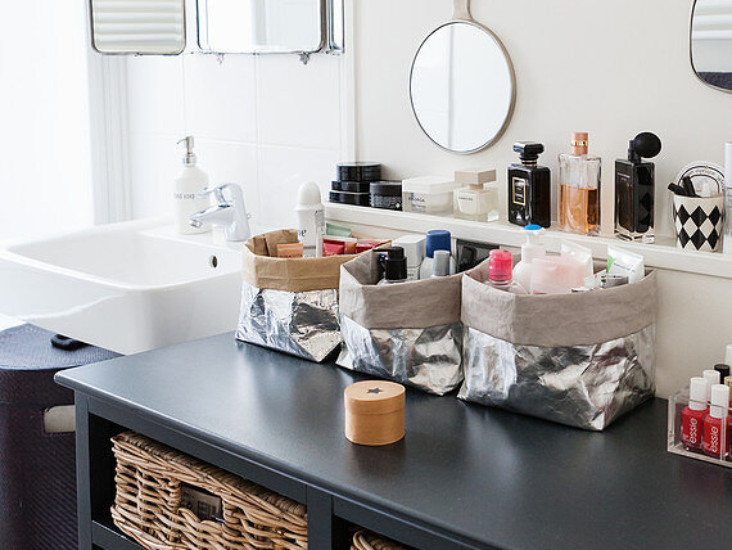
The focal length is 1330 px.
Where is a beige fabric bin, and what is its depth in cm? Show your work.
Pixel: (560, 350)
Endpoints: (464, 345), (655, 357)
Size in pixels = √((655 - 464)² + (357 - 345)²) = 191 px
Actual size ≈ 19.6 cm
Distance from the camera = focal length × actual size / size in pixels = 1330 × 19.6 / 191 = 136.5 cm
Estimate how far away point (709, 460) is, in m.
1.277
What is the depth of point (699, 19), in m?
1.466
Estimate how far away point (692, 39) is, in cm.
147.4
